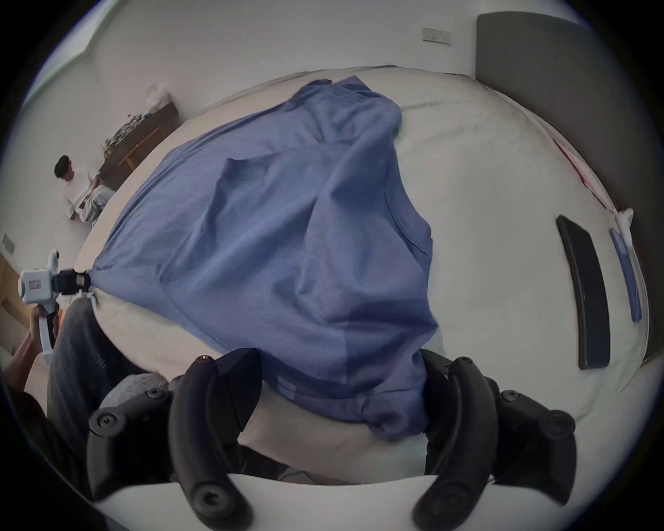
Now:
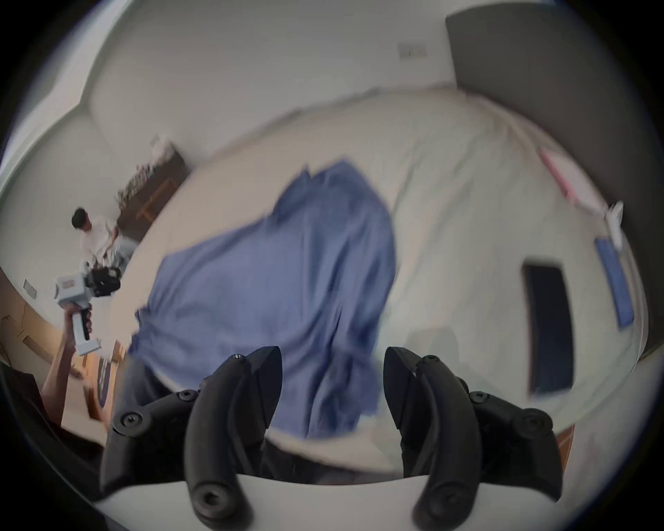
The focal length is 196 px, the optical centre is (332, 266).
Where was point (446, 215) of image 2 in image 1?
[470, 157]
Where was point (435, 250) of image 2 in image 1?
[463, 183]
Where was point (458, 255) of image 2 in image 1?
[489, 195]
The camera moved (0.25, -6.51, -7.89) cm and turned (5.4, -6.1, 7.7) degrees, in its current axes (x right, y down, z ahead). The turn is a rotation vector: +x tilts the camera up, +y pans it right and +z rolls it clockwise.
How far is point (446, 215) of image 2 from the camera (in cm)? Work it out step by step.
Same point in image 1: (470, 157)
Lens distortion: too large to triangulate
Depth ~ 25.0 cm
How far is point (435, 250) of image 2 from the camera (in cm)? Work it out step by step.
Same point in image 1: (463, 183)
Lens distortion: too large to triangulate
Depth ~ 22.9 cm
